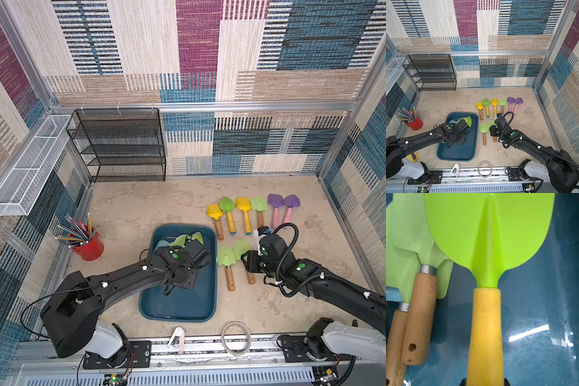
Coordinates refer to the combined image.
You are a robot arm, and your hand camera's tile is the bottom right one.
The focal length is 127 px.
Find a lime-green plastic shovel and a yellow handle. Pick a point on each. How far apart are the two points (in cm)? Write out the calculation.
Lime-green plastic shovel: pixel (487, 242), depth ≈ 7.3 cm
Yellow handle: pixel (485, 330), depth ≈ 7.1 cm
Gap across the image ≈ 4.7 cm
Depth gap = 7.3 − 7.1 = 0.2 cm
Straight-line distance = √(gap across the image² + depth gap²) = √(4.7² + 0.2²) = 4.7 cm
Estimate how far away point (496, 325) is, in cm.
7.3
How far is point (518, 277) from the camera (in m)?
0.13
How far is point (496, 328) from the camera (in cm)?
7.3
